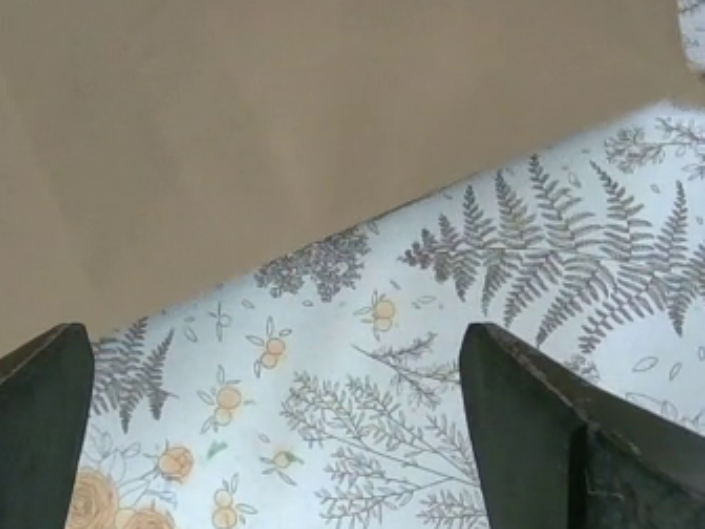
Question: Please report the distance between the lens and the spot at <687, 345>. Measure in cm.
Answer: About 41.0 centimeters.

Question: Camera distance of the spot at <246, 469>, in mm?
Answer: About 425 millimeters.

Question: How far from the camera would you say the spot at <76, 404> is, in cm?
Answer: About 13.9 centimeters.

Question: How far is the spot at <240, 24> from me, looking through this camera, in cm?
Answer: About 24.7 centimeters.

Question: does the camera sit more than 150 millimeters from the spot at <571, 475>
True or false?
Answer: False.

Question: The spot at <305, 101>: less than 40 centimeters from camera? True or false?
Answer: True.

